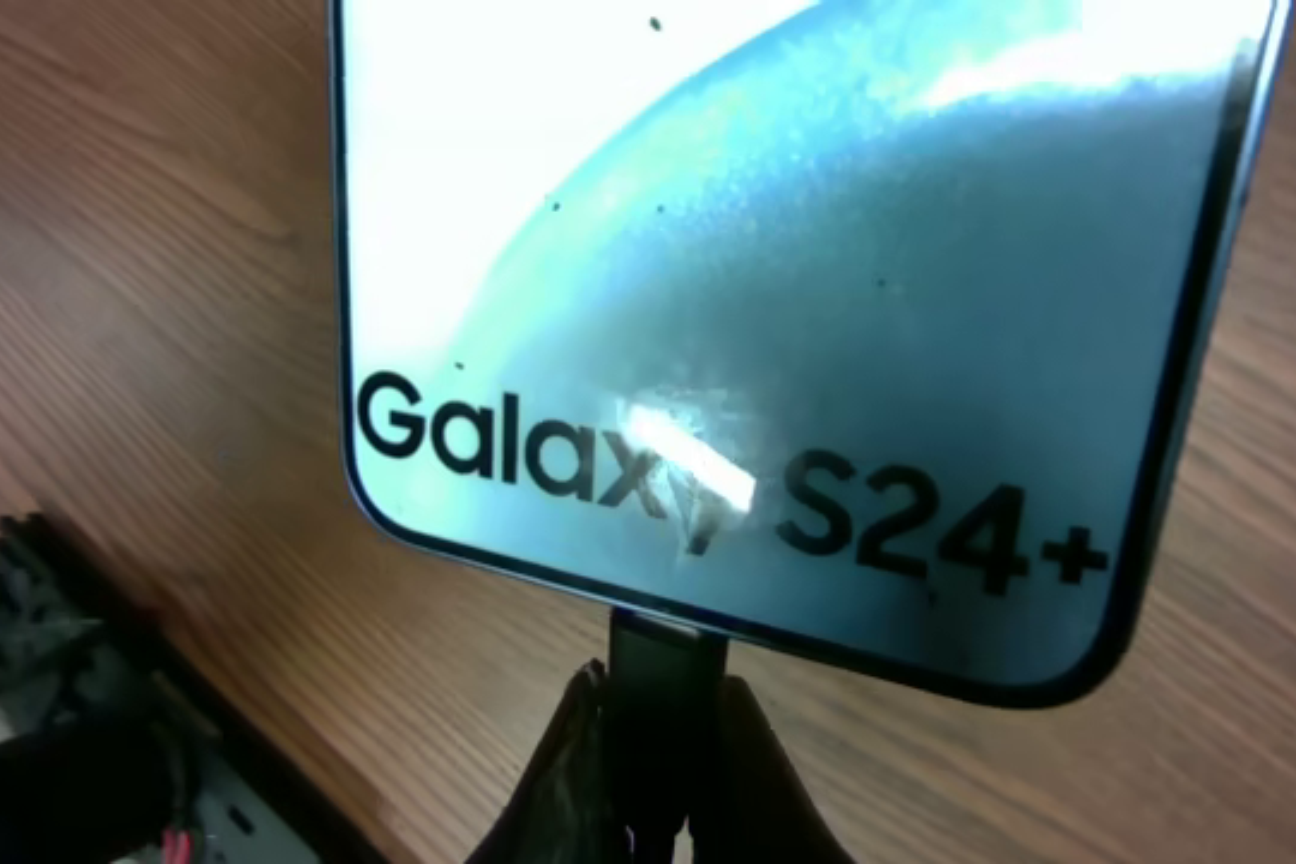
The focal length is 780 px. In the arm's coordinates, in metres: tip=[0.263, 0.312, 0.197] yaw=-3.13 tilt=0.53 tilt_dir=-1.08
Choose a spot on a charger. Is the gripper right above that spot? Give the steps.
Charger: pixel (666, 661)
Spot straight below the gripper: (832, 541)
Error right in the image: about 0.003 m
Error up in the image: about 0.010 m (measured parallel to the ground, though from here the point appears below the landing spot)
Image right, in the arm's axes = (cos(yaw), sin(yaw)) = (cos(-3.13), sin(-3.13)) = (-1.000, -0.012)
Image up, in the arm's axes = (-sin(yaw), cos(yaw)) = (0.012, -1.000)
Move = error right * image right + error up * image up = 0.003 * (-1.000, -0.012) + 0.010 * (0.012, -1.000) = (-0.003, -0.010) m
Target = tip + move = (0.263, 0.312) + (-0.003, -0.010) = (0.260, 0.302) m
Distance to move = sqrt((-0.003)^2 + (-0.010)^2) = 0.010 m
Lined up (within 0.02 m)? 0.010 < 0.02, so yes
